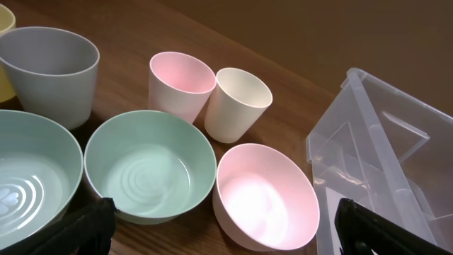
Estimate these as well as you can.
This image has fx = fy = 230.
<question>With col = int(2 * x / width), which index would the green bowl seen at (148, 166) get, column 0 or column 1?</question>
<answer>column 0</answer>
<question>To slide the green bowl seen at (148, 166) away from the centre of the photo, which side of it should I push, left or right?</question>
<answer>right</answer>
